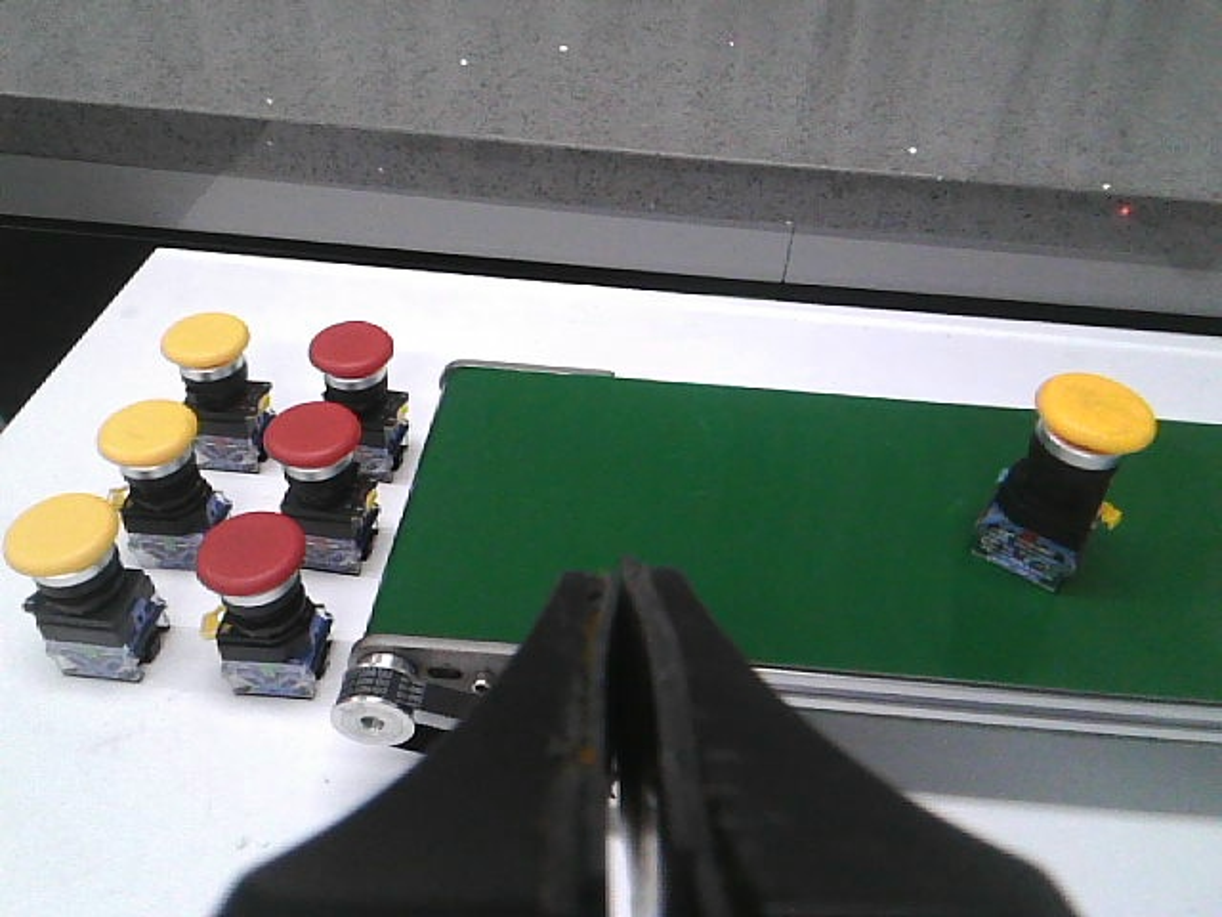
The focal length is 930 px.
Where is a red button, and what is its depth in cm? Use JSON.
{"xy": [252, 553], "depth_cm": 34.0}
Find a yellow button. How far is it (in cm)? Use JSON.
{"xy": [65, 533], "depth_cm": 34.1}
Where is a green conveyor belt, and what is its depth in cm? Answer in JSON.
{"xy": [816, 514], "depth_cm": 37.4}
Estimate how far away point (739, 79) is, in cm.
63.6
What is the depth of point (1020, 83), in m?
0.66
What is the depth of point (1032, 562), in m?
0.35
